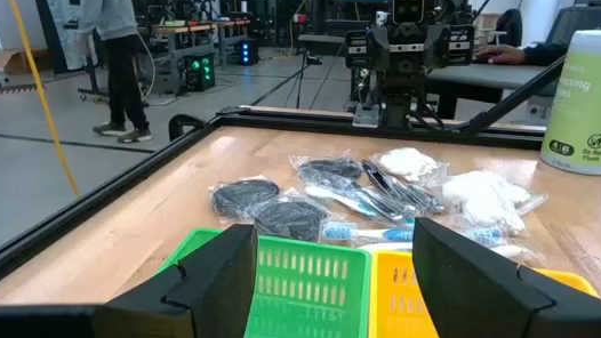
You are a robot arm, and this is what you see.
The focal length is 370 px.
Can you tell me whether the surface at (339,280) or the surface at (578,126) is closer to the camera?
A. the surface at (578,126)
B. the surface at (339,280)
B

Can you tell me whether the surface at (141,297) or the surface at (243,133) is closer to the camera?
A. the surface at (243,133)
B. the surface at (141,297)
B

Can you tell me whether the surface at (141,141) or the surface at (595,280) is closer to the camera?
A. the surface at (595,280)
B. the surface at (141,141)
A

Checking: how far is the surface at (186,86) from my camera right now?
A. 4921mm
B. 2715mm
A

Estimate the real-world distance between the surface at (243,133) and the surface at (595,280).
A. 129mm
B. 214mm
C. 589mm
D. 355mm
C

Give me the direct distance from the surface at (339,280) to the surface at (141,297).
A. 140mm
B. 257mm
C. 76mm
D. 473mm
B

